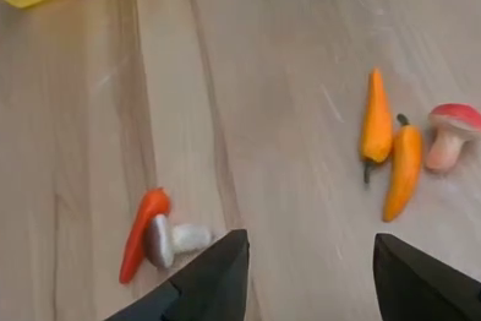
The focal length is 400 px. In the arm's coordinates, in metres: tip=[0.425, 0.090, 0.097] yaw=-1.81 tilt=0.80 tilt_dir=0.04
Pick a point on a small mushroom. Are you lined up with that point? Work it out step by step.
Small mushroom: at (151, 240)
Going straight down, the gripper lands at: (354, 291)
Error right in the image ≈ -0.108 m
Error up in the image ≈ 0.029 m
Image right, in the arm's axes = (cos(yaw), sin(yaw)) = (cos(-1.81), sin(-1.81)) = (-0.237, -0.972)
Image up, in the arm's axes = (-sin(yaw), cos(yaw)) = (0.972, -0.237)
Move = error right * image right + error up * image up = -0.108 * (-0.237, -0.972) + 0.029 * (0.972, -0.237) = (0.054, 0.098) m
Goal = tip + move = (0.425, 0.090) + (0.054, 0.098) = (0.479, 0.188) m
Distance to move = sqrt(0.054^2 + 0.098^2) = 0.112 m
Lined up (within 0.02 m)? 0.112 >= 0.02, so no
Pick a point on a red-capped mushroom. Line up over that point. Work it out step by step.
Red-capped mushroom: at (453, 129)
Going straight down, the gripper lands at: (354, 291)
Error right in the image ≈ 0.056 m
Error up in the image ≈ 0.074 m
Image right, in the arm's axes = (cos(yaw), sin(yaw)) = (cos(-1.81), sin(-1.81)) = (-0.237, -0.972)
Image up, in the arm's axes = (-sin(yaw), cos(yaw)) = (0.972, -0.237)
Move = error right * image right + error up * image up = 0.056 * (-0.237, -0.972) + 0.074 * (0.972, -0.237) = (0.059, -0.072) m
Goal = tip + move = (0.425, 0.090) + (0.059, -0.072) = (0.484, 0.018) m
Distance to move = sqrt(0.059^2 + (-0.072)^2) = 0.093 m
Lined up before the move (within 0.02 m)? 0.093 >= 0.02, so no
